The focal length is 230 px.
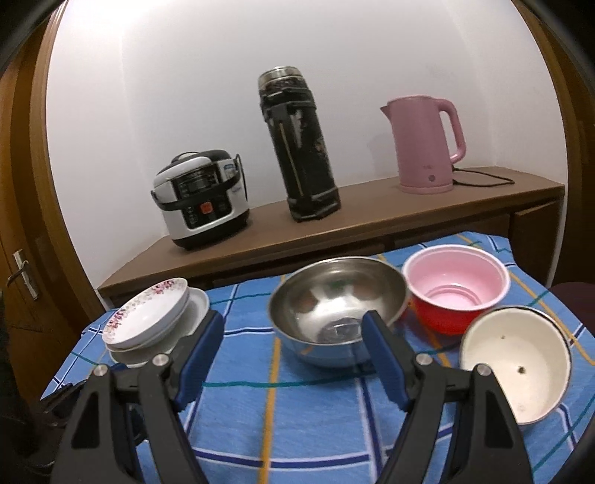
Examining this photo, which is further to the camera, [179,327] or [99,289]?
[99,289]

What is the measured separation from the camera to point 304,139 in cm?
39.8

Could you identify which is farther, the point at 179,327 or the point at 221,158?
the point at 221,158

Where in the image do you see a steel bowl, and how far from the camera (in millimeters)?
(335, 309), 238 millimeters

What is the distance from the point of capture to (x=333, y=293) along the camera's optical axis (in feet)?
0.790

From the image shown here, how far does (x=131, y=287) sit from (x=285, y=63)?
0.800 metres

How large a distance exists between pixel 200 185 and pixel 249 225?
16.5 centimetres

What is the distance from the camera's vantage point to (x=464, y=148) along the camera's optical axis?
388 mm

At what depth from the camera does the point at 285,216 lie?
1.746 feet

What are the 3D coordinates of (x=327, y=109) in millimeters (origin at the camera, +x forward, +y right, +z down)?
(619, 121, -468)

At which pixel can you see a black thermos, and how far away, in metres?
[301,149], 0.399 metres

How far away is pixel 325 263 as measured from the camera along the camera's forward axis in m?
0.249

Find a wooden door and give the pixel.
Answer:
(19, 261)

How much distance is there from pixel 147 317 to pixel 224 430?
278 millimetres

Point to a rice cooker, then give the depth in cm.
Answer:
[201, 205], 44.1 cm

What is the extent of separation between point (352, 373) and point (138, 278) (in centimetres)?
47.6

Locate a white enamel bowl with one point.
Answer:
(517, 357)

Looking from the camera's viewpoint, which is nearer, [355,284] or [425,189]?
[355,284]

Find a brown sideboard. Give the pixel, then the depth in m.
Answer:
[372,223], 0.361 m

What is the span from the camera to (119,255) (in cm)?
56.8

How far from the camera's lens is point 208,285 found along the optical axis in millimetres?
429

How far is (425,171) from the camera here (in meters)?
0.415

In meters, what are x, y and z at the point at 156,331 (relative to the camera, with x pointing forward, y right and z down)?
(0.239, -0.169, 0.097)
